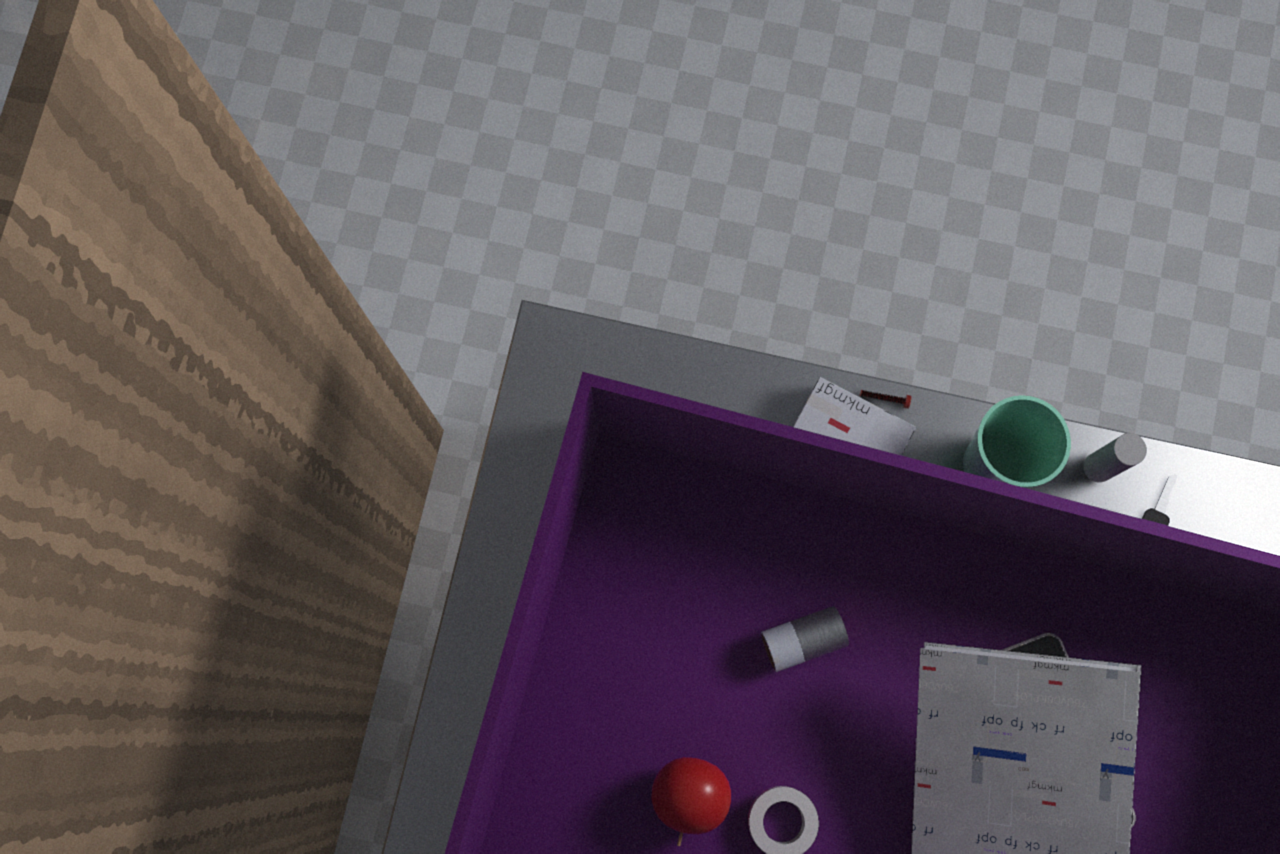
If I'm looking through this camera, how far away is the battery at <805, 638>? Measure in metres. 1.139 m
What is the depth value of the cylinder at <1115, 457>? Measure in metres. 1.124 m
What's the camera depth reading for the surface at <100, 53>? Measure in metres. 0.780 m
